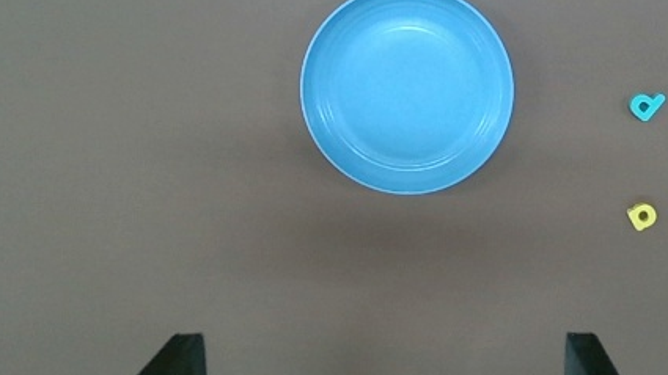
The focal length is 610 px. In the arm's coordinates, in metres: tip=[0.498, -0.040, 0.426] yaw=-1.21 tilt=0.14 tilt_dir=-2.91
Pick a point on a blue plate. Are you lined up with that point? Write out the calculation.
Blue plate: at (406, 66)
Going straight down, the gripper lands at: (422, 82)
Gap right in the picture ≈ -0.016 m
Gap up in the picture ≈ 0.015 m
Picture right, in the arm's axes = (cos(yaw), sin(yaw)) = (cos(-1.21), sin(-1.21)) = (0.353, -0.936)
Picture up, in the arm's axes = (-sin(yaw), cos(yaw)) = (0.936, 0.353)
Move = gap right × picture right + gap up × picture up = -0.016 × (0.353, -0.936) + 0.015 × (0.936, 0.353) = (0.008, 0.020) m
Target = tip + move = (0.498, -0.040) + (0.008, 0.020) = (0.506, -0.020) m
Length of the move = √(0.008² + 0.020²) = 0.022 m
Lined up (within 0.02 m)? 0.022 ≥ 0.02, so no
